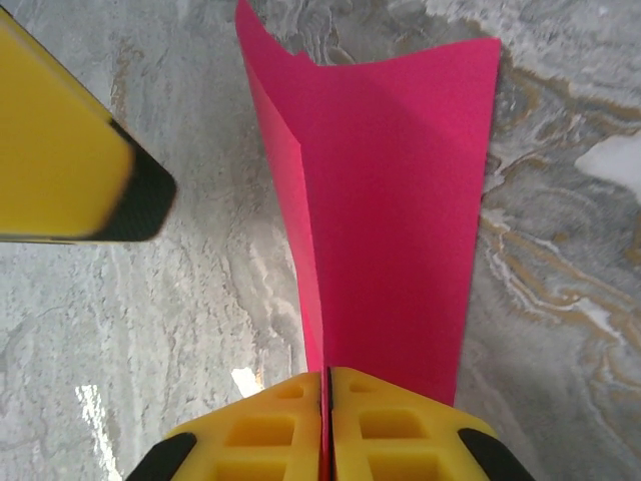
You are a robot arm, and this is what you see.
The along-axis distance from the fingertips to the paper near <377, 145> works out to 5 cm.
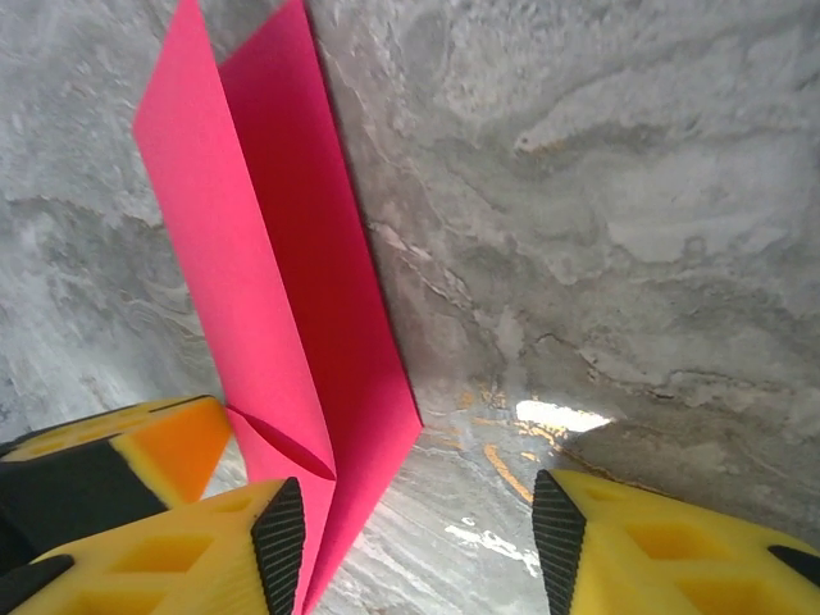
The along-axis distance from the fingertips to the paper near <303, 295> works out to 2 cm.
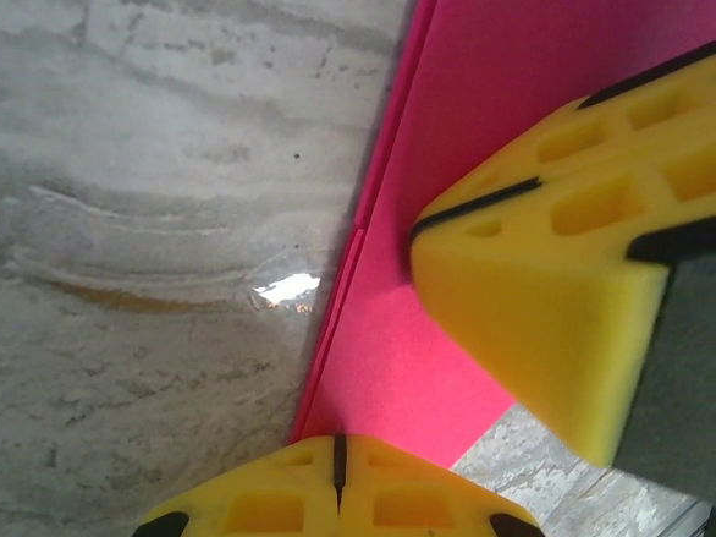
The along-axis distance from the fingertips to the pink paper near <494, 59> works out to 2 cm.
